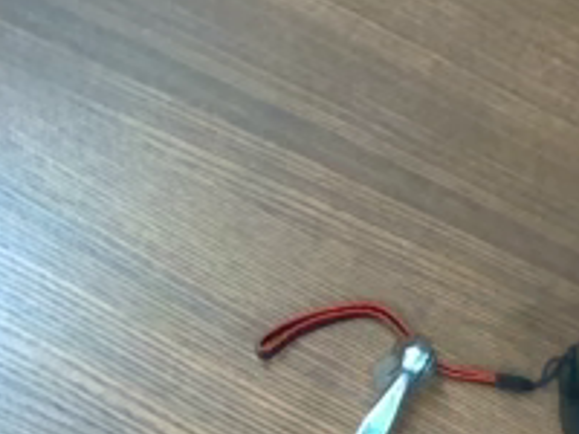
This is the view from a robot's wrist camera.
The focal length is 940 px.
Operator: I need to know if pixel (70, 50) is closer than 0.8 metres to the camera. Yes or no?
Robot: Yes
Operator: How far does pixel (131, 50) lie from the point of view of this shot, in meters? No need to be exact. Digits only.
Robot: 0.40
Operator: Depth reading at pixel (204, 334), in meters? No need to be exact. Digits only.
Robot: 0.36
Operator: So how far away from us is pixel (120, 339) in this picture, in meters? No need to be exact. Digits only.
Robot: 0.36
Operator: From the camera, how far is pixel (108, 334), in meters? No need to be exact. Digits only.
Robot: 0.36
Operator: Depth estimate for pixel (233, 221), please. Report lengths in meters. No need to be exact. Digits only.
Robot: 0.38
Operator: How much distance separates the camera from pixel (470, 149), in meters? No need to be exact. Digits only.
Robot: 0.40
